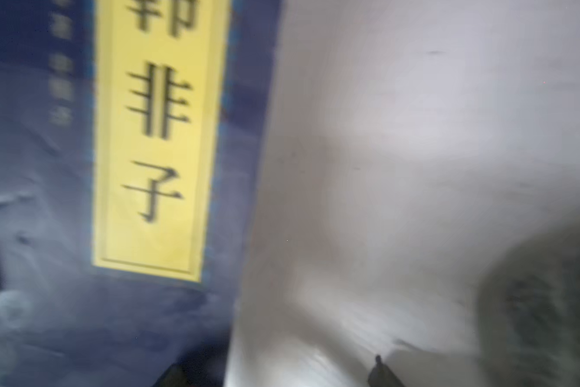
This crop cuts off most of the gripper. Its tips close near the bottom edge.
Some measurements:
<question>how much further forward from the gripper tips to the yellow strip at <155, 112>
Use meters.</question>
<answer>0.009 meters</answer>
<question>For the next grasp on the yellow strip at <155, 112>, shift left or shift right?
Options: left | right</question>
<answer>left</answer>
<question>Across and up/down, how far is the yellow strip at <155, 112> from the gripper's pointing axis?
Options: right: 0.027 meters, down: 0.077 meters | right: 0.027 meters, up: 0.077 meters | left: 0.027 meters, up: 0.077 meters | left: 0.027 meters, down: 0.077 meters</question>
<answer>left: 0.027 meters, up: 0.077 meters</answer>
